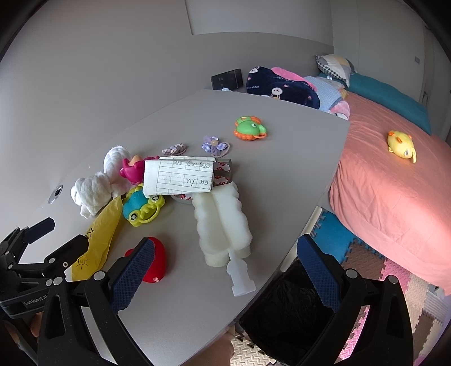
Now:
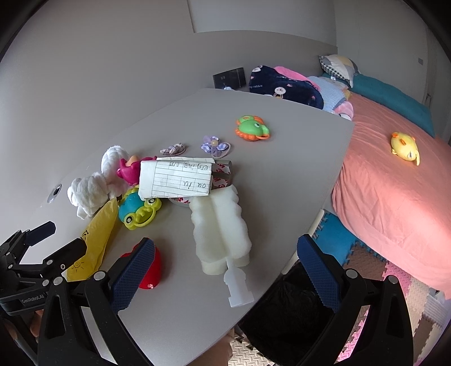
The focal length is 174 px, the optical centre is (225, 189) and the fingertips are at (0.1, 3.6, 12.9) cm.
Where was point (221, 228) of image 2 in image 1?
[223, 222]
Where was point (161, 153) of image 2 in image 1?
[163, 153]
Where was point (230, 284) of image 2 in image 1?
[233, 274]
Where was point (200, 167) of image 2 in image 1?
[202, 165]
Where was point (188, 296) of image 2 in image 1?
[192, 289]
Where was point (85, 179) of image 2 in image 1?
[89, 179]
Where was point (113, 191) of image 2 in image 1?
[116, 190]
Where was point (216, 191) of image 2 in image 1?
[217, 188]
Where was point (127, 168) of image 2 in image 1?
[130, 168]
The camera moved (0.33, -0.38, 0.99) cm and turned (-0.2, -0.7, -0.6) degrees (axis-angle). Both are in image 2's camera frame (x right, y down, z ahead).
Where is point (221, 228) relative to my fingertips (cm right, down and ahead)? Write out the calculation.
Match in image 1: (223, 222)
Lens distortion: small
Corrected for the turn = (223, 222) rotated by (0.2, 0.7, 0.6) degrees = (225, 221)
Disparity in y = 221 − 228 = -7 px, too small to triangulate
Depth by eye ≈ 14.1 cm
Right of the camera = (x − centre x) × depth ÷ focal length = (221 − 225) × 14.1 ÷ 174 = -0.3 cm
Down from the camera = (y − centre y) × depth ÷ focal length = (228 − 189) × 14.1 ÷ 174 = 3.2 cm
Offset = (right, down, depth) − fingertips = (-0.3, 3.2, 14.1) − (0.1, 3.6, 12.9) = (-0.4, -0.4, 1.2) cm
Between the fingers? maybe
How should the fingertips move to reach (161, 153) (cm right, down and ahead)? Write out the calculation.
Match in image 1: (163, 153)
Lens distortion: small
Corrected for the turn = (163, 153) rotated by (0.2, 0.7, 0.6) degrees = (166, 152)
Disparity in x = 166 − 161 = 5 px, too small to triangulate
Depth by eye ≈ 25.4 cm
Right of the camera ≈ -9.9 cm
Down from the camera ≈ -5.7 cm
Offset = (right, down, depth) − fingertips = (-9.9, -5.7, 25.4) − (0.1, 3.6, 12.9) = (-10.0, -9.3, 12.5) cm
Between the fingers? no
